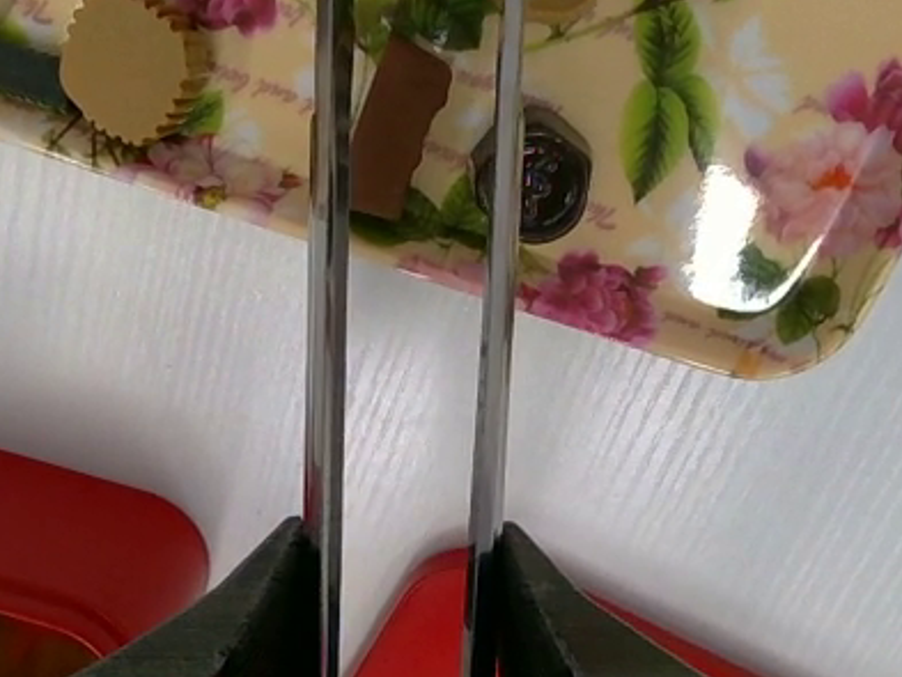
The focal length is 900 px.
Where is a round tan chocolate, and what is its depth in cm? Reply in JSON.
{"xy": [134, 63], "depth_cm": 18.3}
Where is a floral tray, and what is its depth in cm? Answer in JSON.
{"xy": [772, 67], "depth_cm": 19.1}
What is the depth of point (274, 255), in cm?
21.8
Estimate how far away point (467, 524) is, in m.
0.243
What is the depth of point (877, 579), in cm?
24.1
